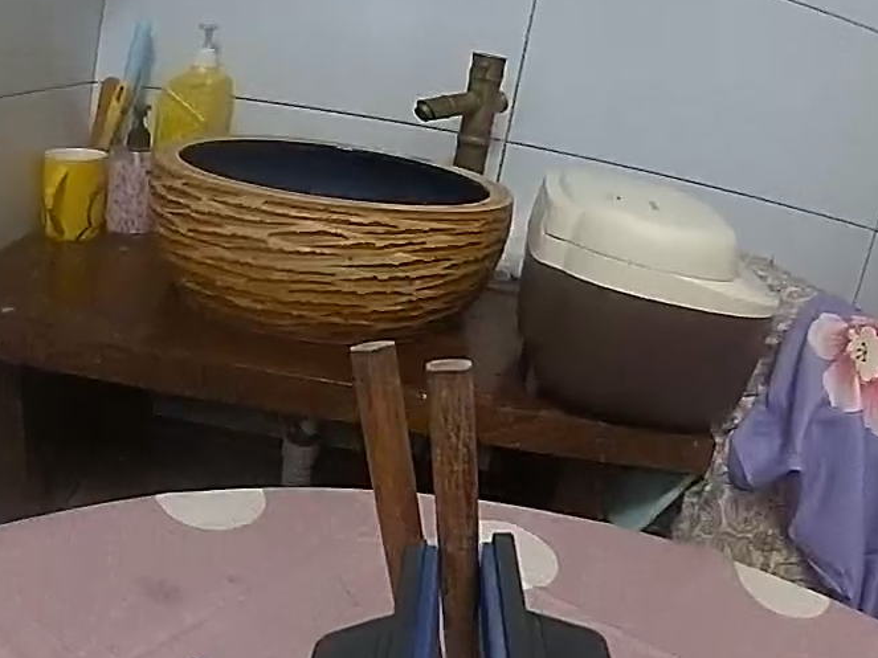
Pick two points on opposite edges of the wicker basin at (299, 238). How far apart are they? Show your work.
Physical span ≈ 33.3 cm
Edges: (155, 226), (498, 256)
Apparent span = √((498 - 155)² + (256 - 226)²) = 344 px
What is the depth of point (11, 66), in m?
0.779
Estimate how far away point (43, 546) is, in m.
0.399
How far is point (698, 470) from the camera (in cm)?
73.1
